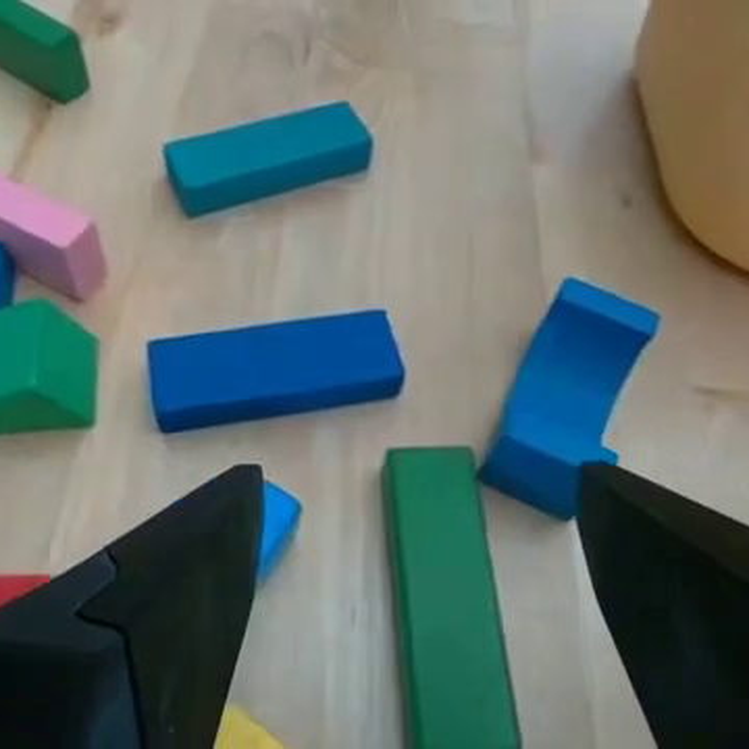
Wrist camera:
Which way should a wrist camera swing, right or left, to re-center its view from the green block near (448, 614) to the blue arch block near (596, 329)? Right.
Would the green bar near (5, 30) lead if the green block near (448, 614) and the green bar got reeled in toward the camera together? No.
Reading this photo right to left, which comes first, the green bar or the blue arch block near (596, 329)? The blue arch block.
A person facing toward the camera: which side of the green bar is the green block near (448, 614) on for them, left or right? Left.
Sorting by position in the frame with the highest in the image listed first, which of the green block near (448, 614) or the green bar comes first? The green bar.
